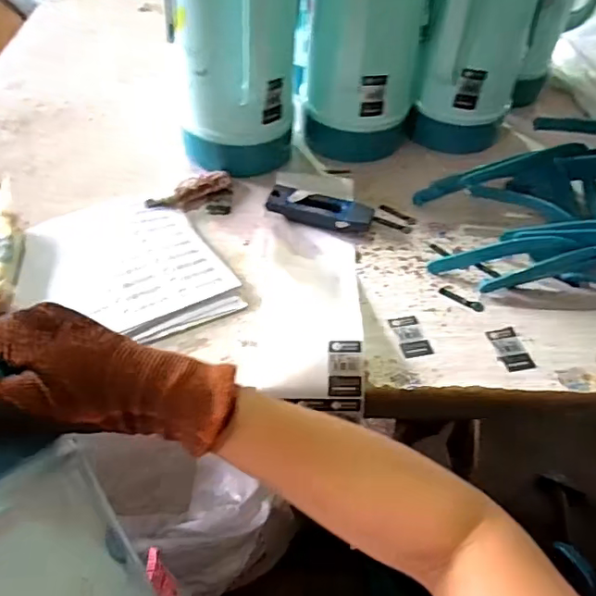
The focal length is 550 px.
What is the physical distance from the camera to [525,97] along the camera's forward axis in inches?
38.98

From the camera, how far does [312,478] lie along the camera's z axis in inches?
11.77

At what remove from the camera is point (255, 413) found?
0.29 metres

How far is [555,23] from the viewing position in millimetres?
875

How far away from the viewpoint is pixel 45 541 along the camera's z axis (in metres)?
0.25

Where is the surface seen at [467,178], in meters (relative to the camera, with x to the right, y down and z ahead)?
(0.214, -0.149, 0.686)

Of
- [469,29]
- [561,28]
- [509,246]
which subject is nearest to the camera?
[509,246]

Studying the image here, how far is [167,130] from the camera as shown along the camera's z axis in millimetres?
816

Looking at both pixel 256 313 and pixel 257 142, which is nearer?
pixel 256 313

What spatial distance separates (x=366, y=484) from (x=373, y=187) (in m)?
0.53

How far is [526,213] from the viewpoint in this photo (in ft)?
2.37

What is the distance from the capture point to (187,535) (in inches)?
23.86

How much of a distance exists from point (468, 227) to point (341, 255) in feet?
0.59

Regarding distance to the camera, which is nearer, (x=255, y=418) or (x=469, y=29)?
(x=255, y=418)

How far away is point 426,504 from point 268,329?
1.000ft

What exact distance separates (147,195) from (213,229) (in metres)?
0.10

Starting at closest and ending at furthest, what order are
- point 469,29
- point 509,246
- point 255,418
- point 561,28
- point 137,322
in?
1. point 255,418
2. point 137,322
3. point 509,246
4. point 469,29
5. point 561,28

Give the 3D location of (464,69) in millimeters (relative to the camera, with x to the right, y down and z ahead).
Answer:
(227, -309, 749)

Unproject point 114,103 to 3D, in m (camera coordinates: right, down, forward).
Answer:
(-0.281, -0.298, 0.866)

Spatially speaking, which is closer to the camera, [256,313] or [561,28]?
[256,313]

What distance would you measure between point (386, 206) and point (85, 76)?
548 mm

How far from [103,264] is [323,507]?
41.0 centimetres

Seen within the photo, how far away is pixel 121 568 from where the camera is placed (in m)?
0.29
